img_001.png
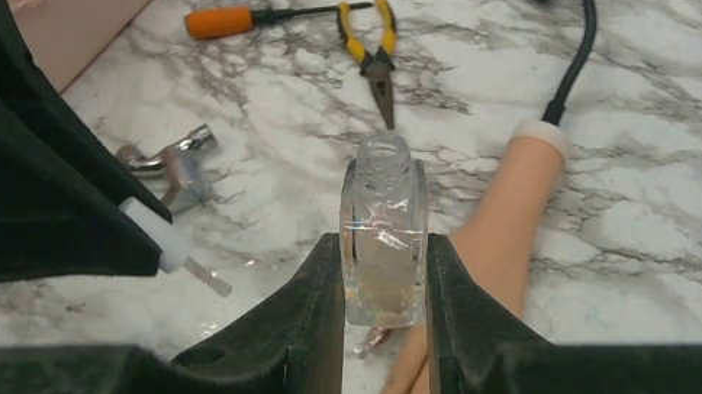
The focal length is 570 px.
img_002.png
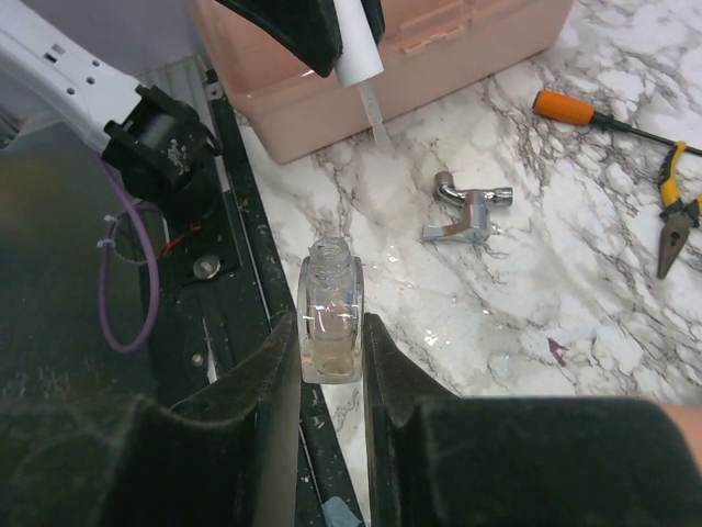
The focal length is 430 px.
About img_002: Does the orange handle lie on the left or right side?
Right
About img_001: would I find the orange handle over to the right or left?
Left
